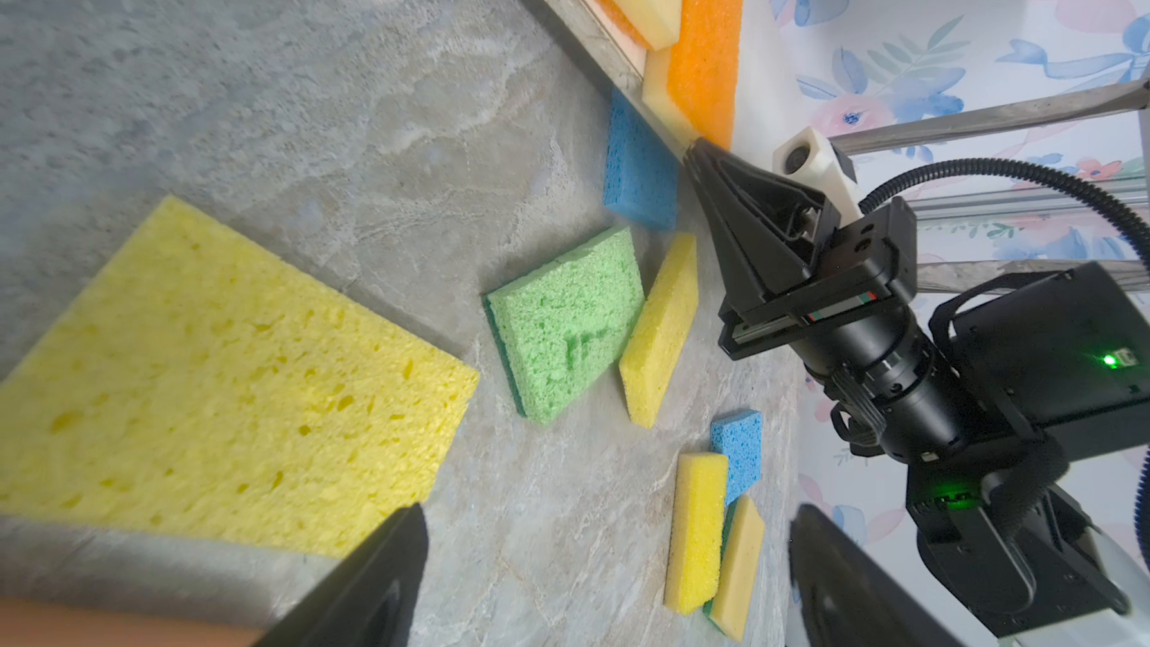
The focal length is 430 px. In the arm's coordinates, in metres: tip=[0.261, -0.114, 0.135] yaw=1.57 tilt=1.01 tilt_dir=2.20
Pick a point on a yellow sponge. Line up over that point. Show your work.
Yellow sponge: pixel (216, 403)
Where the gripper would land: (367, 440)
Offset right in the picture ≈ -0.043 m
Offset up in the picture ≈ 0.020 m
Picture right, in the arm's axes = (cos(yaw), sin(yaw)) = (cos(1.57), sin(1.57)) = (0.001, 1.000)
Picture up, in the arm's axes = (-sin(yaw), cos(yaw)) = (-1.000, 0.001)
Move = offset right × picture right + offset up × picture up = -0.043 × (0.001, 1.000) + 0.020 × (-1.000, 0.001) = (-0.020, -0.043) m
Target = tip + move = (0.261, -0.114) + (-0.020, -0.043) = (0.241, -0.157) m
Length of the move = √((-0.020)² + (-0.043)²) = 0.047 m
Lined up before moving (within 0.02 m)? 0.047 ≥ 0.02, so no
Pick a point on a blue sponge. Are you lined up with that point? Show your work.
Blue sponge: pixel (739, 429)
Where the gripper would land: (367, 440)
Offset right in the picture ≈ 0.393 m
Offset up in the picture ≈ -0.078 m (measured parallel to the ground, though from here the point appears above the landing spot)
Picture right, in the arm's axes = (cos(yaw), sin(yaw)) = (cos(1.57), sin(1.57)) = (0.001, 1.000)
Picture up, in the arm's axes = (-sin(yaw), cos(yaw)) = (-1.000, 0.001)
Move = offset right × picture right + offset up × picture up = 0.393 × (0.001, 1.000) + (-0.078) × (-1.000, 0.001) = (0.078, 0.393) m
Target = tip + move = (0.261, -0.114) + (0.078, 0.393) = (0.339, 0.279) m
Length of the move = √(0.078² + 0.393²) = 0.401 m
Lined up (within 0.02 m)? 0.401 ≥ 0.02, so no
